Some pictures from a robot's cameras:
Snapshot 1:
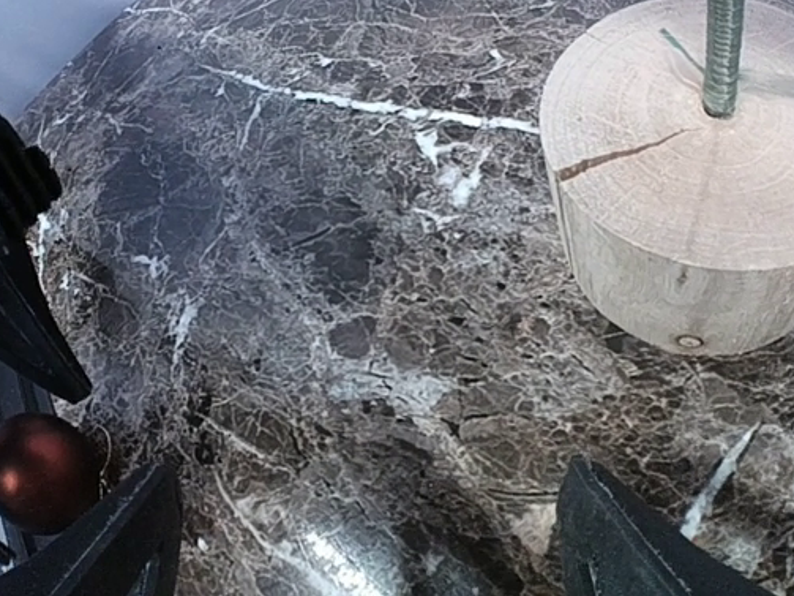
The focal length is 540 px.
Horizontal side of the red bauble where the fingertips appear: right
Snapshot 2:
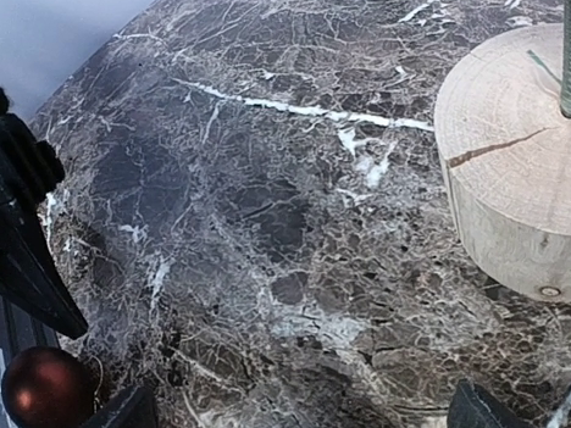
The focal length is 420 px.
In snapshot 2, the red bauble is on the left.
